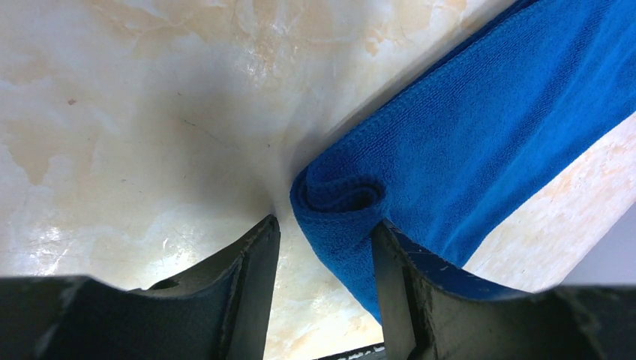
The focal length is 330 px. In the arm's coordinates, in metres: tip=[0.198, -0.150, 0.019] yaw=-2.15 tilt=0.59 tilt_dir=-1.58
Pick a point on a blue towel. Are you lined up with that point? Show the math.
Blue towel: pixel (440, 164)
Spot straight below the gripper: (323, 222)
Gap right in the picture ≈ 0.075 m
Gap up in the picture ≈ 0.008 m
Picture right, in the arm's axes = (cos(yaw), sin(yaw)) = (cos(-2.15), sin(-2.15)) = (-0.547, -0.837)
Picture up, in the arm's axes = (-sin(yaw), cos(yaw)) = (0.837, -0.547)
Move = gap right × picture right + gap up × picture up = 0.075 × (-0.547, -0.837) + 0.008 × (0.837, -0.547) = (-0.034, -0.067) m
Goal = tip + move = (0.198, -0.150) + (-0.034, -0.067) = (0.164, -0.217) m
Distance to move = √((-0.034)² + (-0.067)²) = 0.075 m
Lined up (within 0.02 m)? 0.075 ≥ 0.02, so no
